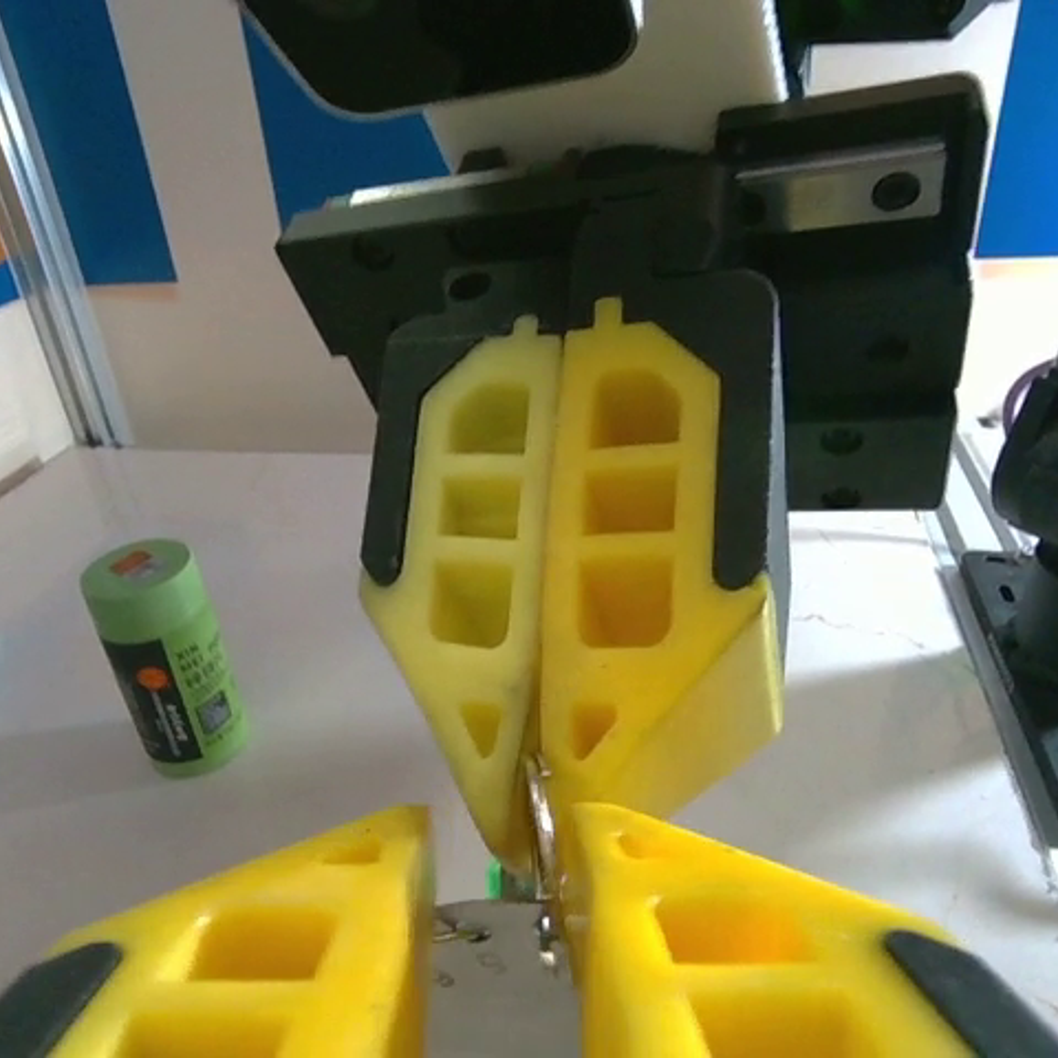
> To drop the green cylinder at pixel x=144, y=594 out of the shot soonest, which way should the camera pan, right or left?
1) right
2) left
1)
> Someone directly behind the camera, looking where it looks, wants to face the green cylinder at pixel x=144, y=594. Should they turn left or right?
1) left
2) right
1)
